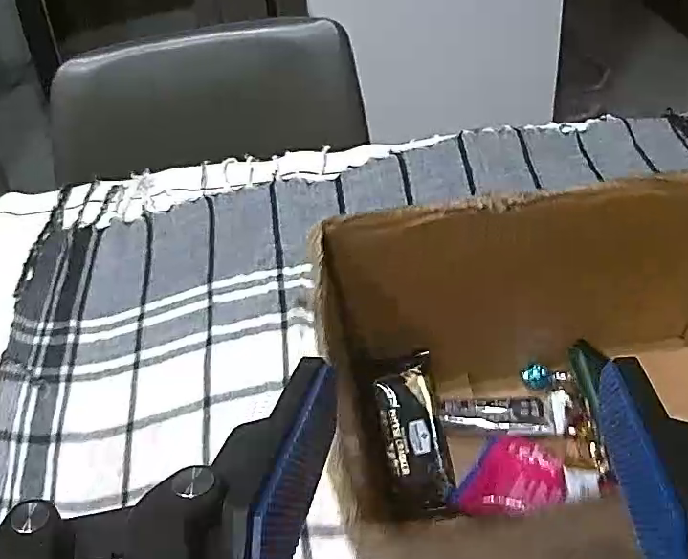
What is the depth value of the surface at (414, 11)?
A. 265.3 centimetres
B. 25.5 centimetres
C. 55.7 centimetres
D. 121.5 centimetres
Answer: D.
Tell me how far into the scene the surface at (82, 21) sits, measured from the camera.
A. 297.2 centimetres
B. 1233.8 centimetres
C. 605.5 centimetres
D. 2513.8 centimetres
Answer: A.
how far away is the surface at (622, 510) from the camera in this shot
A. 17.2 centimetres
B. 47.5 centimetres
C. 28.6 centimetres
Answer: A.
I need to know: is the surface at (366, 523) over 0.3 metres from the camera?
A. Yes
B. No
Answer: B.
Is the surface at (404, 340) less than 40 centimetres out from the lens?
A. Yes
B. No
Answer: A.
